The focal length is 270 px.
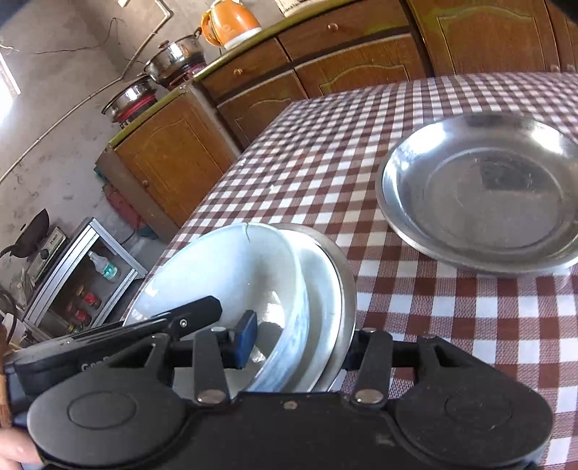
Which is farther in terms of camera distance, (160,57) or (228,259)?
(160,57)

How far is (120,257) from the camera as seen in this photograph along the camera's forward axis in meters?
1.242

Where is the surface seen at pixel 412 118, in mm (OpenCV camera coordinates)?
(172, -190, 316)

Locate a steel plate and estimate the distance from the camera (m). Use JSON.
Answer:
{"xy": [343, 285], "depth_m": 0.112}

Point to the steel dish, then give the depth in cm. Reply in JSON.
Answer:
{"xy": [484, 191], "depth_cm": 18.3}

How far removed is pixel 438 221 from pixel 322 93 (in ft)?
2.225

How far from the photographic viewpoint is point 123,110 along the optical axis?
0.991 m

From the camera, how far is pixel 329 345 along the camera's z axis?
0.313ft

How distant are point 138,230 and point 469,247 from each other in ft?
6.371

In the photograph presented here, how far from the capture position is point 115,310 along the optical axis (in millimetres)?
1252

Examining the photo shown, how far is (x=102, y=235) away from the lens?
1.069m

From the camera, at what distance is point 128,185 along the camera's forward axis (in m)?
1.093

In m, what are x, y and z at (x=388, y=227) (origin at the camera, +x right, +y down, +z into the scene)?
(0.084, -0.022, 0.218)

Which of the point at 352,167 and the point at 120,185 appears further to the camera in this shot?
the point at 120,185

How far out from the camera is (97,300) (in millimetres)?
1111

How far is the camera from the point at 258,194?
363mm

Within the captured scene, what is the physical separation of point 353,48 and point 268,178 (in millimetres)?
503

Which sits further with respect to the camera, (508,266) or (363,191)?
(363,191)

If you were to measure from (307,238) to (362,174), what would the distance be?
184mm
